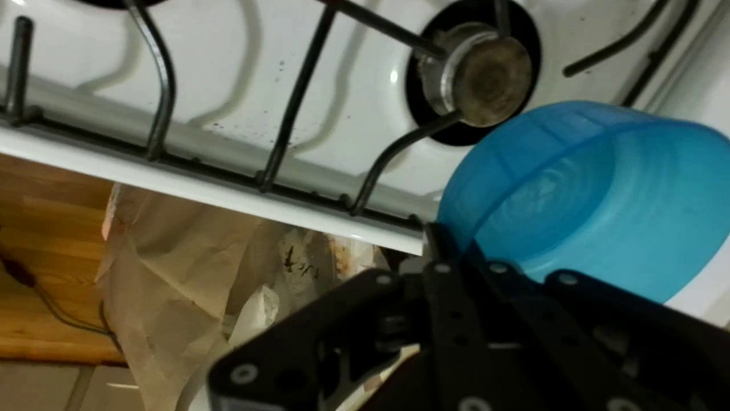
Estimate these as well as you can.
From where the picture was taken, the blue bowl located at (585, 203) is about 19 cm away.
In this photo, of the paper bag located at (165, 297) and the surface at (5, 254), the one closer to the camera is the paper bag located at (165, 297).
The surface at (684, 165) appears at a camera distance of 16 cm.
